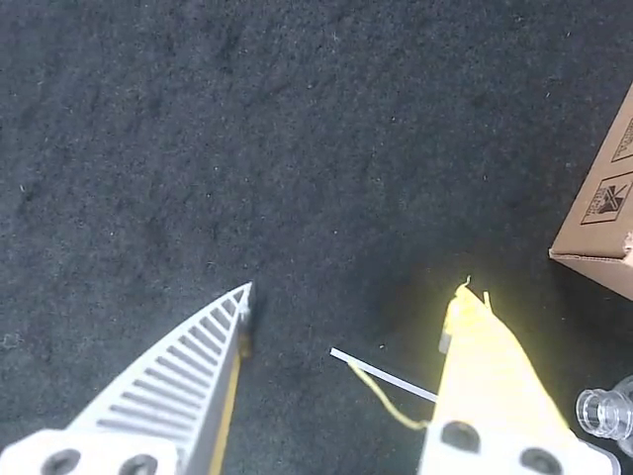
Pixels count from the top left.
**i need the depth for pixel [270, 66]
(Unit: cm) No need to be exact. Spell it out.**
twenty-one centimetres

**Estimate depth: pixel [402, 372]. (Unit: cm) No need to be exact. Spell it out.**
twenty-one centimetres

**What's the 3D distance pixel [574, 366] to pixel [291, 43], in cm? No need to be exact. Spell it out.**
twenty centimetres

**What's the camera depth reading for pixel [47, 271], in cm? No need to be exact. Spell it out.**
twenty-one centimetres

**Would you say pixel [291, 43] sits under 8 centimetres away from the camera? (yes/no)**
no

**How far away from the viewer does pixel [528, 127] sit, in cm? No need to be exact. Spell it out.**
twenty-one centimetres

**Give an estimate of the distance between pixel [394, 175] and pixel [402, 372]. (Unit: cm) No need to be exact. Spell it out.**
nine centimetres

